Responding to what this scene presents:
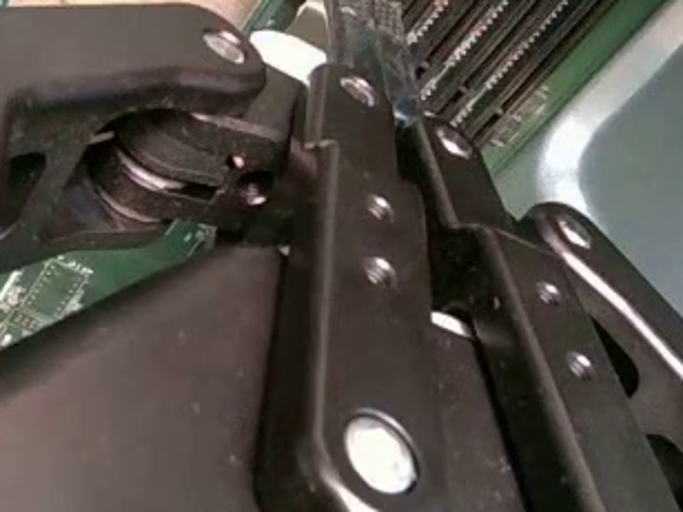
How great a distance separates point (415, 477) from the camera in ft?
0.231

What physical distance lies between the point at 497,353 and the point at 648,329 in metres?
0.031

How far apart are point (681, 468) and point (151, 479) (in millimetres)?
73

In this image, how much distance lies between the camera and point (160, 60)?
0.337ft

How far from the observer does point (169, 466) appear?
0.219 ft

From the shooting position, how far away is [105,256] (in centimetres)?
22.4

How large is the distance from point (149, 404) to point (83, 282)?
0.167m

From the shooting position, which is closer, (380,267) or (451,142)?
(380,267)

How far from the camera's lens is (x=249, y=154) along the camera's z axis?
11.7 cm

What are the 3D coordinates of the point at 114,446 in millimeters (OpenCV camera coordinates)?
(-17, 14, 65)

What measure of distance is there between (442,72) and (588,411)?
116 millimetres

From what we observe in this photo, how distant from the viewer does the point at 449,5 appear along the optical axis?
180 mm

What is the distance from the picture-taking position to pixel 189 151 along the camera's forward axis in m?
0.114

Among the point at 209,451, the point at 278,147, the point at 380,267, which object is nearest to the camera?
the point at 209,451

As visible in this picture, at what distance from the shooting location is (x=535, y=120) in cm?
20.0

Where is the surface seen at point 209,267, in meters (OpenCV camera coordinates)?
(-0.013, 0.001, 0.087)

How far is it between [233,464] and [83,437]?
0.012 m

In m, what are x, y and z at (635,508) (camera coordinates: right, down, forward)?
(0.025, 0.022, 0.080)

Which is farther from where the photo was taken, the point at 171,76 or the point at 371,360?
the point at 171,76

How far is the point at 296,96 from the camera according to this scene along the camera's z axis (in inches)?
5.03

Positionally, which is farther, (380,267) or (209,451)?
(380,267)

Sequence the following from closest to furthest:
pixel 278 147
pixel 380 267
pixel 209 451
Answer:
1. pixel 209 451
2. pixel 380 267
3. pixel 278 147
